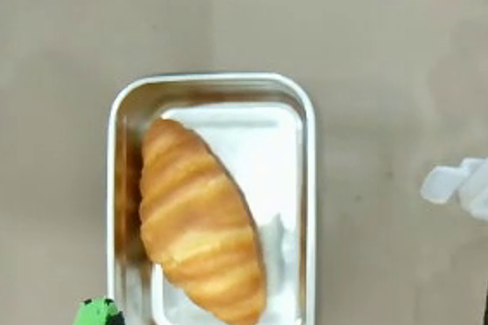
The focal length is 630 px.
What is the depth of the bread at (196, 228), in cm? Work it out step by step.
Physical size ≈ 14.0 cm
Endpoints: (157, 120), (231, 323)
Size in the image = √((231 - 157)² + (323 - 120)²) = 216 px
Distance from the camera = focal length × physical size / size in the image = 630 × 14.0 / 216 = 40.8 cm
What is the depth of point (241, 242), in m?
0.389
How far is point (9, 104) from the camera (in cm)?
44.5
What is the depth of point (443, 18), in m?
0.415
